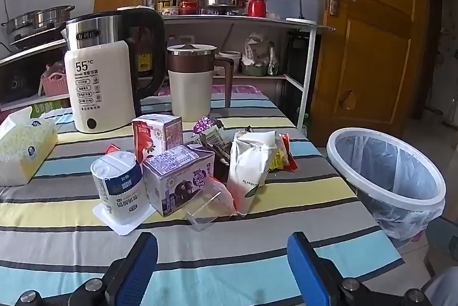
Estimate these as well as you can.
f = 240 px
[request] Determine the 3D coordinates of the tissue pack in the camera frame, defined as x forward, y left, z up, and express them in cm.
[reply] (25.8, 30.0, 3.3)
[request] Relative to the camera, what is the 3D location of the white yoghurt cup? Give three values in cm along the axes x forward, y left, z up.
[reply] (20.9, 9.5, -1.2)
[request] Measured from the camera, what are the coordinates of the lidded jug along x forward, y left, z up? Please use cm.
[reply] (39.7, 5.9, 15.5)
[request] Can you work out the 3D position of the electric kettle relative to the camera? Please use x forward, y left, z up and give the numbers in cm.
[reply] (35.3, 21.0, 16.7)
